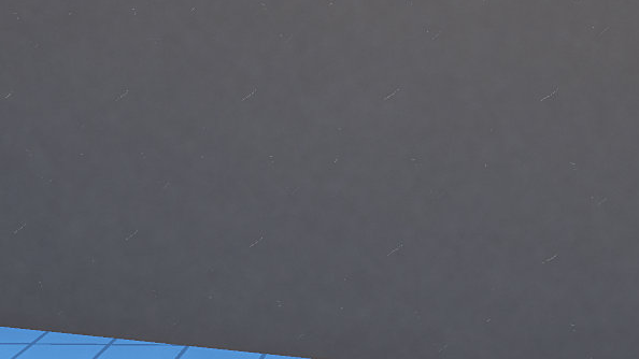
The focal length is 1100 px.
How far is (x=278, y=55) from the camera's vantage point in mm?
494

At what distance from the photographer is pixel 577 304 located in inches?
18.04

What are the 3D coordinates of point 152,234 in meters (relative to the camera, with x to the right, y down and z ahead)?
(-0.082, 0.027, 0.537)

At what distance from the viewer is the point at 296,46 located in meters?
0.490

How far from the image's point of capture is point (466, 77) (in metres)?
0.461

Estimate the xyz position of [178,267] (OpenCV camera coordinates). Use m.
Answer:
(-0.069, 0.043, 0.534)

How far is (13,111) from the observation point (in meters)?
0.559

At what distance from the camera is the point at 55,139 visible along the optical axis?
0.551m

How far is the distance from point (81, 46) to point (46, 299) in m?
0.134

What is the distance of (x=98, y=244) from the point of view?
55.1 cm

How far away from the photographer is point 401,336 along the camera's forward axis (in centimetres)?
49.3

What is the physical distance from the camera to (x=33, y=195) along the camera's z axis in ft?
1.845

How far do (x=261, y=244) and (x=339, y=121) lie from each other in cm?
7.1

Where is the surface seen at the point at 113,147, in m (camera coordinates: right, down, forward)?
(-0.101, -0.015, 0.538)
